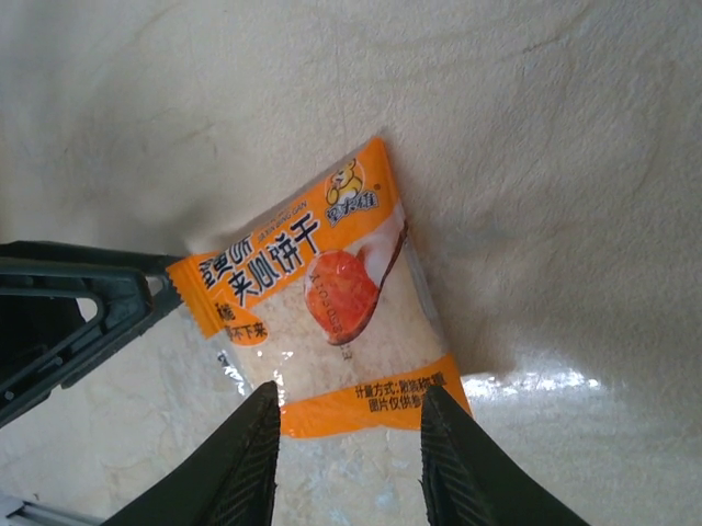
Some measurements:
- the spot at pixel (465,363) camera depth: 12.0 cm
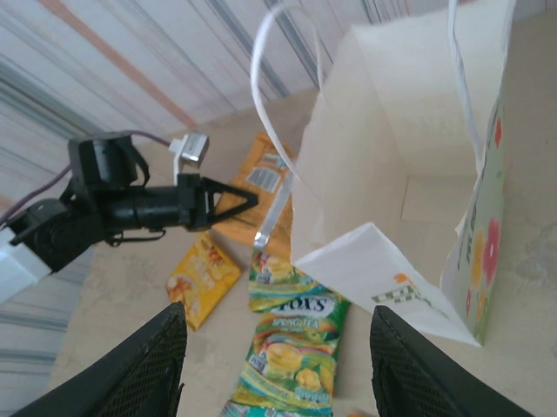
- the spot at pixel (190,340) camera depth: 57.6 cm
